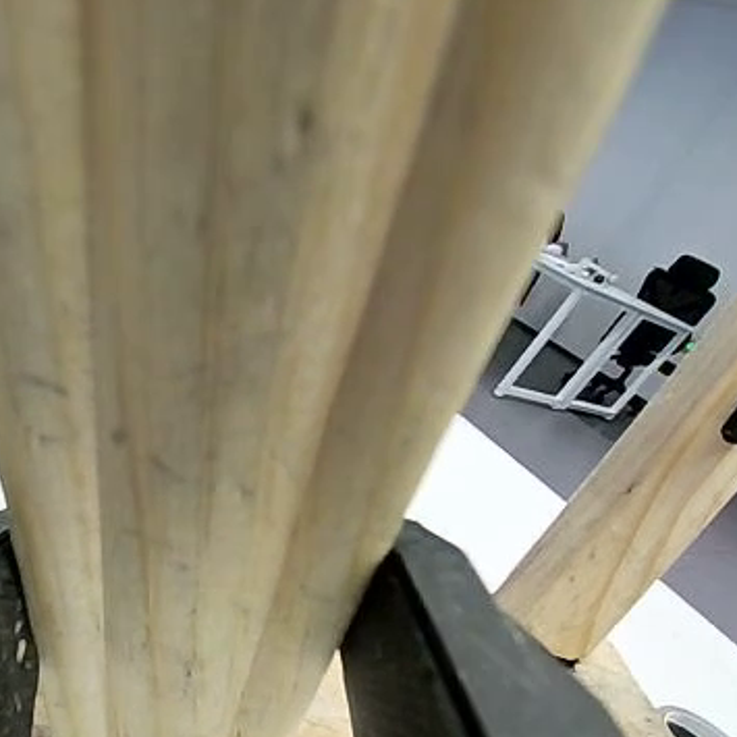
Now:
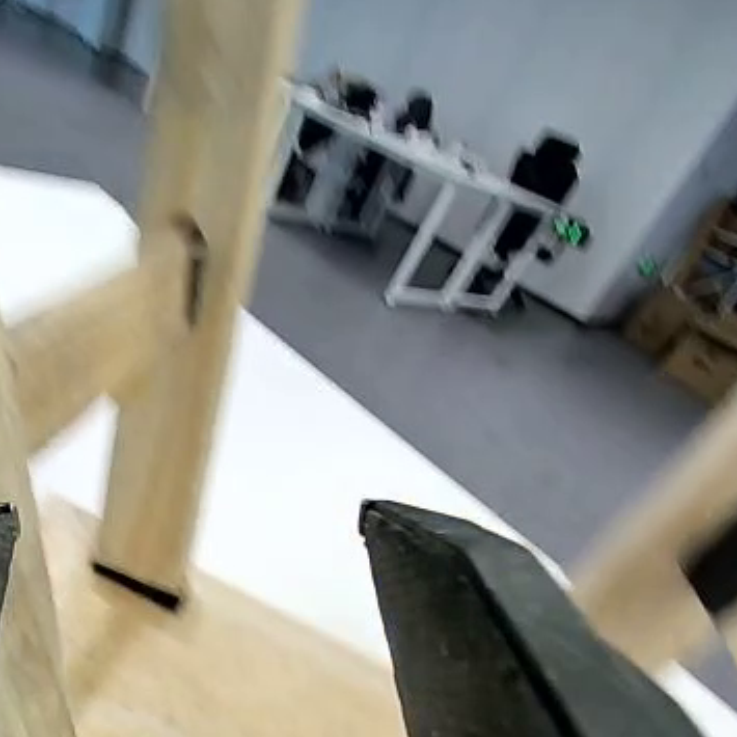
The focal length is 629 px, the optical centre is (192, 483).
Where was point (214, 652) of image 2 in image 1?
hidden
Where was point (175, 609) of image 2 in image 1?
hidden
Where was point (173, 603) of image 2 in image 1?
hidden
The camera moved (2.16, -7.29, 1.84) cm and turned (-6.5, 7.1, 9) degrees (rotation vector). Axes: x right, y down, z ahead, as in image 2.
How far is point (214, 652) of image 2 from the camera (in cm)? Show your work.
In image 1: hidden, so can't triangulate
Depth: about 24.3 cm
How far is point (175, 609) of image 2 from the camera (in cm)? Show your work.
In image 1: hidden, so can't triangulate
Depth: about 25.6 cm
